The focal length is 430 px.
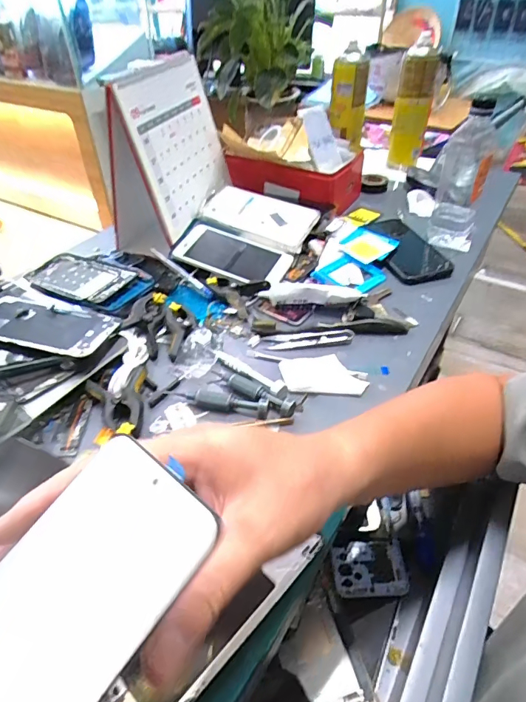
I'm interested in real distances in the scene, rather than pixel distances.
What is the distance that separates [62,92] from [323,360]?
7.478 feet

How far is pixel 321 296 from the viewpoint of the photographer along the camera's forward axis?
1.745ft

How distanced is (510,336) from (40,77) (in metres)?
2.52

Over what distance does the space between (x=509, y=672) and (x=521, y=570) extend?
928 mm

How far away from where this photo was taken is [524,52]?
2045 millimetres

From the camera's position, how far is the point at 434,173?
2.577 feet

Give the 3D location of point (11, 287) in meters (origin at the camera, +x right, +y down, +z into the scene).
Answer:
(-0.326, -0.083, 0.563)

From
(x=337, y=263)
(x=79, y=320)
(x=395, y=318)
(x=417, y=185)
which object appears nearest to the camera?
(x=79, y=320)

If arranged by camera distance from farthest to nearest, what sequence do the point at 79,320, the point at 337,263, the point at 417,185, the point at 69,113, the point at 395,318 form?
the point at 69,113, the point at 417,185, the point at 337,263, the point at 395,318, the point at 79,320

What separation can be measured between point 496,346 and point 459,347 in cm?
15.0

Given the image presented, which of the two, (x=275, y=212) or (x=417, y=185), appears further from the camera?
(x=417, y=185)

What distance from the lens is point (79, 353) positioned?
0.44 metres

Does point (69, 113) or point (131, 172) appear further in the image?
point (69, 113)

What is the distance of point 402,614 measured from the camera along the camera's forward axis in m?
0.44

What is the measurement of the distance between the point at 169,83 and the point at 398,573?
0.91 m

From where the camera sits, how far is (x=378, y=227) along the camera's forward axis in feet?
2.29

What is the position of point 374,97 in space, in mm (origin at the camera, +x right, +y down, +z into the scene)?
(392, -895, 1533)

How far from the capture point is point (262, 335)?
1.680 ft

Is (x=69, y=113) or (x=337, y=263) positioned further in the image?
(x=69, y=113)

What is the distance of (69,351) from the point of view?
43.7 centimetres

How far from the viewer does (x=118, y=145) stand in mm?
560

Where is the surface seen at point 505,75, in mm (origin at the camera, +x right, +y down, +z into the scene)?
(1273, -1444, 2280)

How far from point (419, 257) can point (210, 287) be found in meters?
0.30
